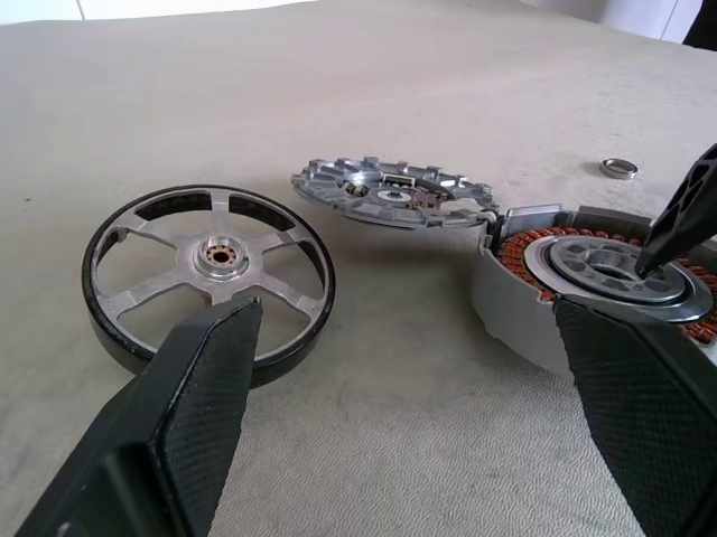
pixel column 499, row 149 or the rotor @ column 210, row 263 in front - the rotor @ column 210, row 263
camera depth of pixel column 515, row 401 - 0.146 m
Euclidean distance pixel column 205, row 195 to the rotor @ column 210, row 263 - 0.038 m
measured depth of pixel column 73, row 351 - 0.155 m
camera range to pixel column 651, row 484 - 0.068 m
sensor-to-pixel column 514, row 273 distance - 0.151 m
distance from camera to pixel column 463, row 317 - 0.173 m
